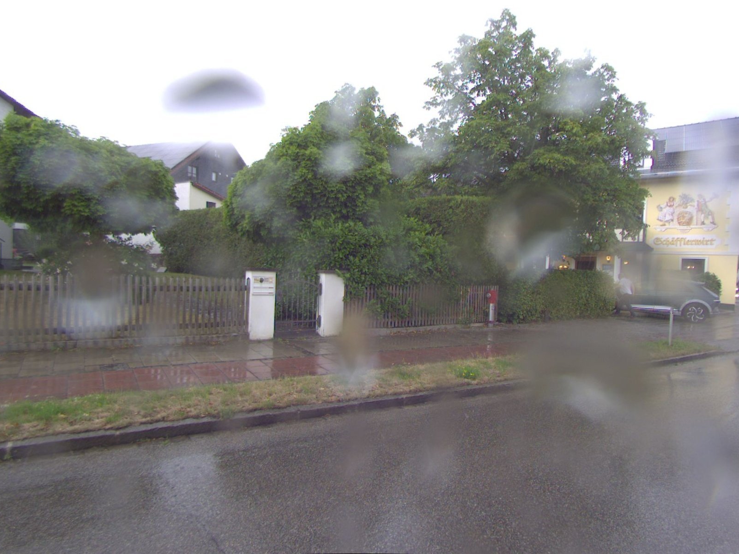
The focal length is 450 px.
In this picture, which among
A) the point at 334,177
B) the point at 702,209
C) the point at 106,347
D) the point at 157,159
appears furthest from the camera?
the point at 702,209

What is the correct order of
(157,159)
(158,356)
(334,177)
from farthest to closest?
(157,159) → (334,177) → (158,356)

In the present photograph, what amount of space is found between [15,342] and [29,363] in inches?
15.9

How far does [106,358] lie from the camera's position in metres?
7.00

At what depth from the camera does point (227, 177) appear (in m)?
10.1

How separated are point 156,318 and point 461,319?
7550 mm

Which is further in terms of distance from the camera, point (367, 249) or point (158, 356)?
point (367, 249)

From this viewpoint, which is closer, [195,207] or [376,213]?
[376,213]

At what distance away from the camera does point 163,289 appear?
303 inches

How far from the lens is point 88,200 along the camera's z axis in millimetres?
9877

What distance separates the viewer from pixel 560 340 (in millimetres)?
10220

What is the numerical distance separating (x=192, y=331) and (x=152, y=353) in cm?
75

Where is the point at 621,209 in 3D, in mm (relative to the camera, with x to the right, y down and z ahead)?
(7631, -1974, 13943)

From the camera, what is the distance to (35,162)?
30.6 ft

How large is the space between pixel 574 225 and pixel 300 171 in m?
11.7

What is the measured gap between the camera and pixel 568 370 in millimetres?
7591

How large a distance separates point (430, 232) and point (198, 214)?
45.0ft

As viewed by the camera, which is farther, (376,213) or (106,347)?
(376,213)

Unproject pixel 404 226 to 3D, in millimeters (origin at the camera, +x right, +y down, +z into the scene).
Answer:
(895, -1220, 11536)

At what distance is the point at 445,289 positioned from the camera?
1169cm

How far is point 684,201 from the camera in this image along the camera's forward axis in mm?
24171

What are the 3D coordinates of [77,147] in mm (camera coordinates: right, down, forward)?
(-6334, -2695, 9761)

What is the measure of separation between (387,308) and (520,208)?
513cm
